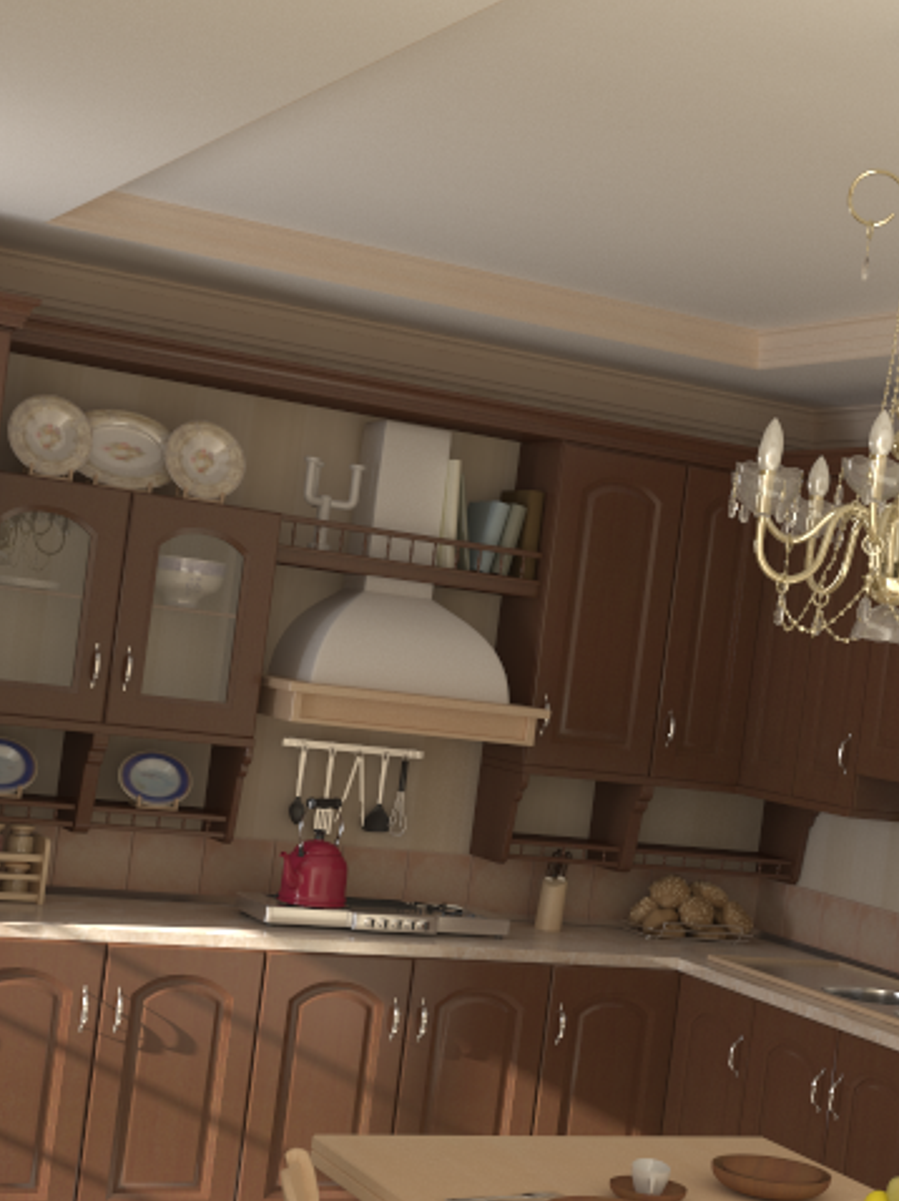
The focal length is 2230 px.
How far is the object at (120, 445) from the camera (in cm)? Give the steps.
Endpoints: (81, 465), (165, 465)
Actual size ~ 22.1 cm
Size in the image = 165 - 81 = 84 px
Depth = focal length * actual size / size in the image = 2230 * 22.1 / 84 = 586.7 cm
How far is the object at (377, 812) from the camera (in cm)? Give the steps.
Endpoints: (380, 756), (383, 833)
Actual size ~ 22.0 cm
Size in the image = sqrt((383 - 380)**2 + (833 - 756)**2) = 77 px
Depth = focal length * actual size / size in the image = 2230 * 22.0 / 77 = 637.1 cm
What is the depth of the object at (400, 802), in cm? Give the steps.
Endpoints: (401, 759), (400, 836)
Actual size ~ 22.1 cm
Size in the image = sqrt((401 - 400)**2 + (836 - 759)**2) = 77 px
Depth = focal length * actual size / size in the image = 2230 * 22.1 / 77 = 640.0 cm
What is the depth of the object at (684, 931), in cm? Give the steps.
Endpoints: (641, 928), (754, 934)
Actual size ~ 34.0 cm
Size in the image = sqrt((754 - 641)**2 + (934 - 928)**2) = 113 px
Depth = focal length * actual size / size in the image = 2230 * 34.0 / 113 = 671.0 cm
